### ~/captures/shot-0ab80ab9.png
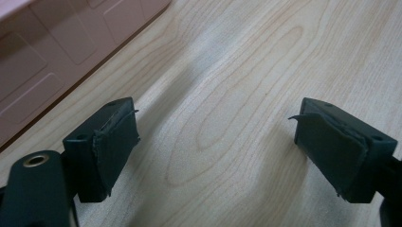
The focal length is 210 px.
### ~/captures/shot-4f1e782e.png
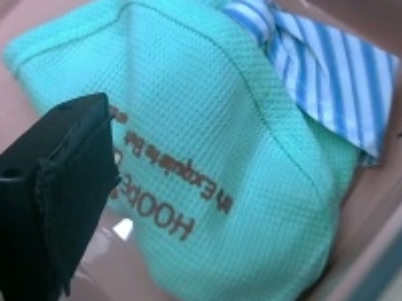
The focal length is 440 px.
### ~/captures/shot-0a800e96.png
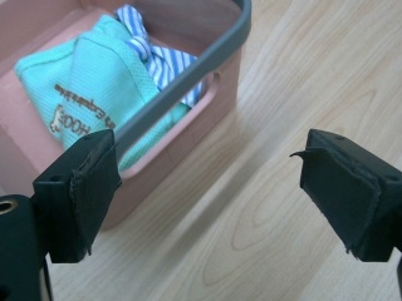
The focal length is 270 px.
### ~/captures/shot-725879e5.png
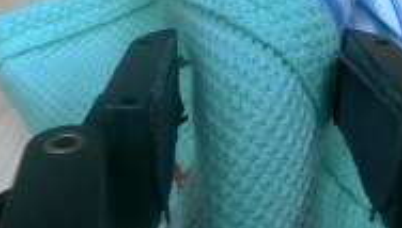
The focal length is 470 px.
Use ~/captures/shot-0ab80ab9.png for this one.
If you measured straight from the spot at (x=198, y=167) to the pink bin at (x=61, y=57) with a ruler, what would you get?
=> Roughly 8.1 cm
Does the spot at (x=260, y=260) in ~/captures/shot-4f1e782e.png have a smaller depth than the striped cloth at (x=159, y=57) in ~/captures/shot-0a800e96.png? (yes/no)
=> Yes
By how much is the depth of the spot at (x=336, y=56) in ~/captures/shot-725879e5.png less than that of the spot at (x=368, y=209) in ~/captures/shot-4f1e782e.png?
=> 8.8 cm
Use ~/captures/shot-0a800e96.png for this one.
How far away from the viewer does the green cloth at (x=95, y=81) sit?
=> Roughly 20.7 cm
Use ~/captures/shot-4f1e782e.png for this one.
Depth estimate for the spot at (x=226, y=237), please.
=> Roughly 16.8 cm
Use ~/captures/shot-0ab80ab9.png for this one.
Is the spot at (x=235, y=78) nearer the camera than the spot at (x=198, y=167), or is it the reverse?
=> The spot at (x=198, y=167)
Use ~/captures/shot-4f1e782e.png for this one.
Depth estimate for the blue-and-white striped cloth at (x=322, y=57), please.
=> Roughly 18.6 cm
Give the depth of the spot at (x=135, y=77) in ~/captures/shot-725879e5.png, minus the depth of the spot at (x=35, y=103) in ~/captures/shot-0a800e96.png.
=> -14.9 cm
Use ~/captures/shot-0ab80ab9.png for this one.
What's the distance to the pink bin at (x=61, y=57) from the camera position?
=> Roughly 9.4 cm
